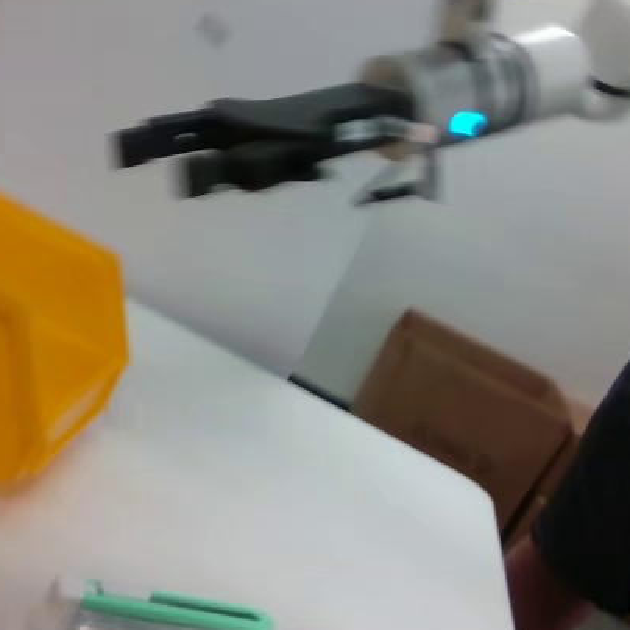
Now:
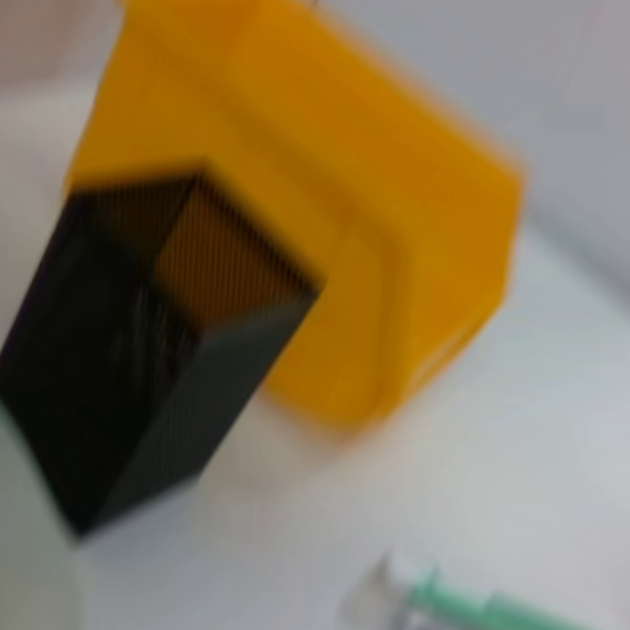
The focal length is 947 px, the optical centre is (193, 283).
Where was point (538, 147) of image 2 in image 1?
[150, 242]
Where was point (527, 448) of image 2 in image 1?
[173, 479]
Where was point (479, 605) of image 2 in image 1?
[144, 600]
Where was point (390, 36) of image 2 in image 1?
[7, 168]
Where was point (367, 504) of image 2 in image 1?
[35, 549]
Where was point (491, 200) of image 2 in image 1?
[96, 274]
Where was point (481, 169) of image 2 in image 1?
[82, 250]
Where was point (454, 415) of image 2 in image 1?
[107, 465]
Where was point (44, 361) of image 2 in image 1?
out of view
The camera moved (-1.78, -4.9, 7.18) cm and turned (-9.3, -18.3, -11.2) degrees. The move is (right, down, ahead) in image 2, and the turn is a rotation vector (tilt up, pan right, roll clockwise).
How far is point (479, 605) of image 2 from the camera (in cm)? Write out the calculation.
In image 1: (144, 600)
Lens distortion: small
Without the rotation = (144, 600) rotated by (9.3, 18.3, 11.2) degrees = (401, 456)
Shift in y = 456 - 605 = -149 px
Pixels from centre = 456 - 283 = 173 px
Depth = (focal length × move down - pixels from centre × move ahead) / shift = (947 × (-4.9) - 173 × 7.18) / (-149) = (-4640.3 - 1242.14) / (-149) = -5882.44 / (-149) = 39.5 cm
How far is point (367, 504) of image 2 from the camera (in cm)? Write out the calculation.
In image 1: (35, 549)
Lens distortion: small
Without the rotation = (35, 549) rotated by (9.3, 18.3, 11.2) degrees = (307, 382)
Shift in y = 382 - 504 = -122 px
Pixels from centre = 382 - 283 = 99 px
Depth = (focal length × move down - pixels from centre × move ahead) / shift = (947 × (-4.9) - 99 × 7.18) / (-122) = (-4640.3 - 710.82) / (-122) = -5351.12 / (-122) = 43.9 cm
